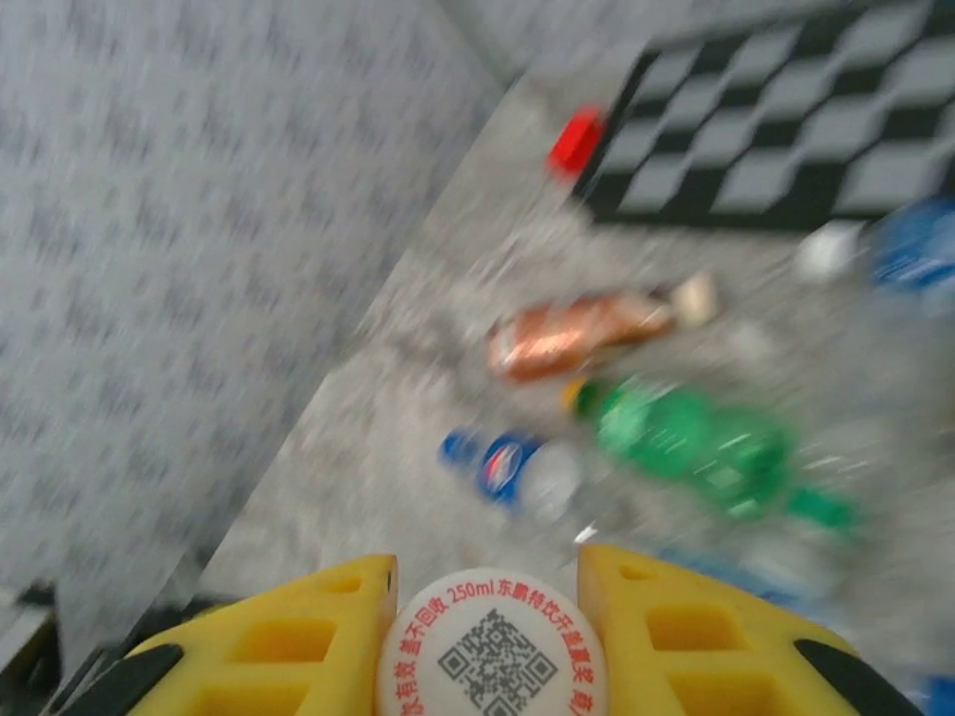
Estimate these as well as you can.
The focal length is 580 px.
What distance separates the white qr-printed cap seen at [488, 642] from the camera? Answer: Looks like 2.8 inches.
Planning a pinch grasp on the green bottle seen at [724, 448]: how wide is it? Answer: Close to 2.2 inches.
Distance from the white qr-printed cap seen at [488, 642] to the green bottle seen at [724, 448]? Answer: 10.7 inches
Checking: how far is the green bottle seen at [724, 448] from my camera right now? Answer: Estimated at 12.2 inches.
